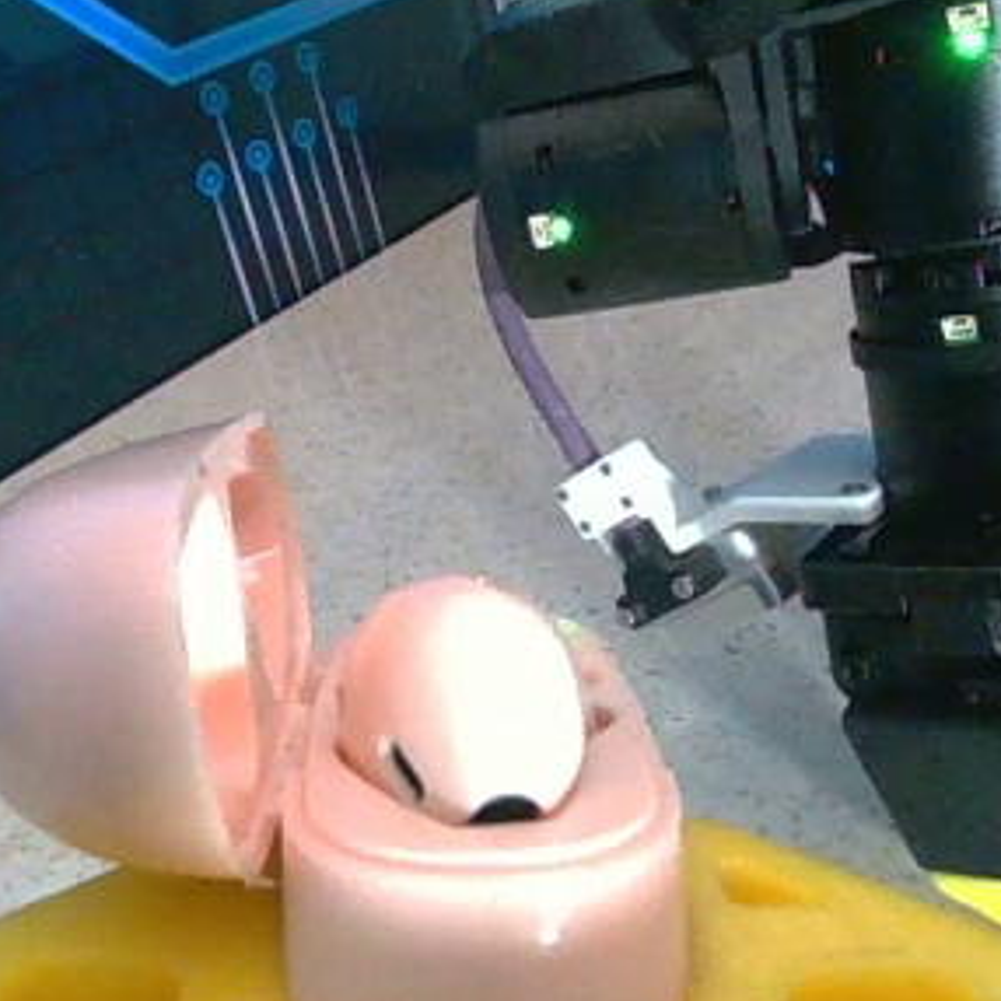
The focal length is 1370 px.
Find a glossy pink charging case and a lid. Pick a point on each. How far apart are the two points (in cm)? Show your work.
Glossy pink charging case: at (488, 974), depth ≈ 5.8 cm
Lid: at (131, 624), depth ≈ 6.2 cm
Offset in the image plane ≈ 2.2 cm
Depth offset = 6.2 − 5.8 = 0.4 cm
Straight-line distance = √(offset in the image plane² + depth offset²) = √(2.2² + 0.4²) = 2.2 cm
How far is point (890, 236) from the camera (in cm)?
26.9
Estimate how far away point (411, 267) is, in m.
0.79
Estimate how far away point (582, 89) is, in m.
0.28
